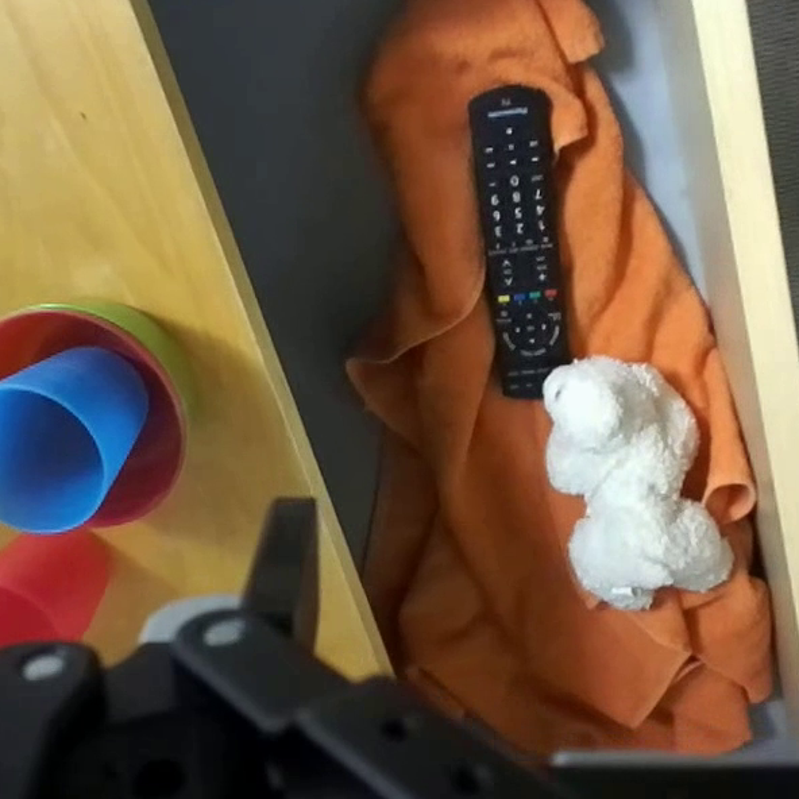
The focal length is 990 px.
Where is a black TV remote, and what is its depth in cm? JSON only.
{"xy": [518, 232], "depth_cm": 66.1}
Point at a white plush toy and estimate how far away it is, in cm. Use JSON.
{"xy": [637, 481], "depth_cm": 64.7}
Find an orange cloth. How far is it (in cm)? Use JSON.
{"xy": [460, 469], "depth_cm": 73.3}
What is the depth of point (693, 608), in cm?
71.8
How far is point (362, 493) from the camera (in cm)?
81.0
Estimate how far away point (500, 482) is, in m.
0.742
